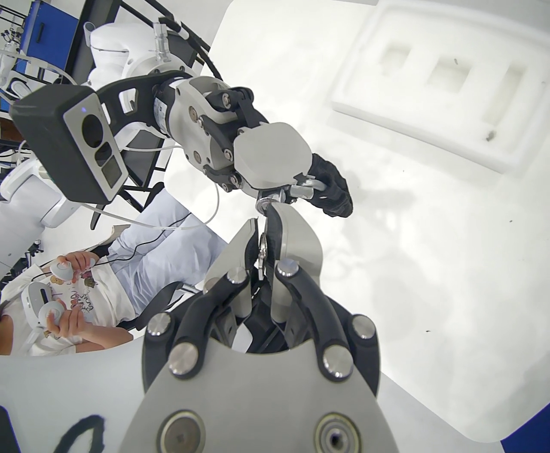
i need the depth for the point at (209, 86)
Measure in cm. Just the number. 15.7
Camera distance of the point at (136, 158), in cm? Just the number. 110.4
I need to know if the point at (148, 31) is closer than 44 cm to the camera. Yes.
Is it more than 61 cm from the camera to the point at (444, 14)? No.
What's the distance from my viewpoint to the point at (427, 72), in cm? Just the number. 30.6
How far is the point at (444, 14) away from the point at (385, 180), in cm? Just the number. 28.1
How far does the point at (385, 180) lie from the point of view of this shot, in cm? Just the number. 37.2
